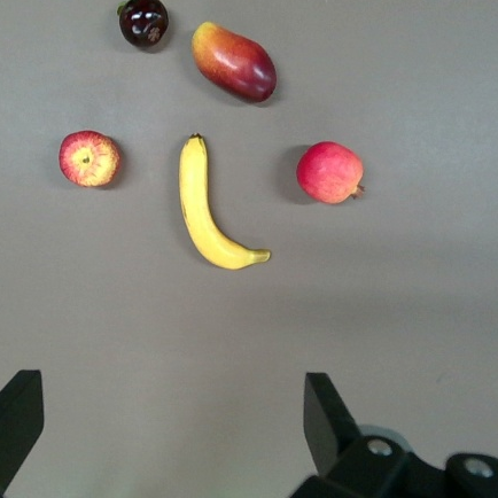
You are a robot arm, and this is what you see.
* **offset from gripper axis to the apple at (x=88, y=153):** 5.0 inches to the left; 4.7 inches up
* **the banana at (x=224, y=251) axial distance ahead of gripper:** 16.5 inches
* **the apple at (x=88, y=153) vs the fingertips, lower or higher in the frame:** higher
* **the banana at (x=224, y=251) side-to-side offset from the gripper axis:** 1.6 inches to the right
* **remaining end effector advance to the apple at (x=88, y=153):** 15.3 inches
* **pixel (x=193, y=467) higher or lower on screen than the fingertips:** lower
